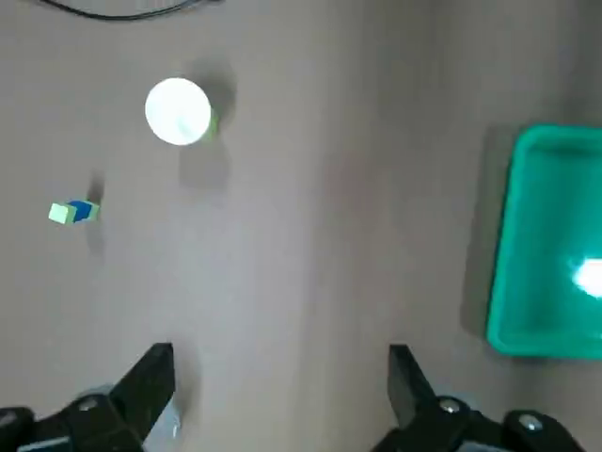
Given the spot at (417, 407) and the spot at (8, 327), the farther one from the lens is the spot at (8, 327).
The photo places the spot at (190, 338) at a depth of 0.561 m.
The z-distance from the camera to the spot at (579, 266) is 0.553 m.
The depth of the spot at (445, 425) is 0.088 m.
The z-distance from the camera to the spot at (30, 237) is 0.533 m.
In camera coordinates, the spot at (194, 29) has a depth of 0.495 m.
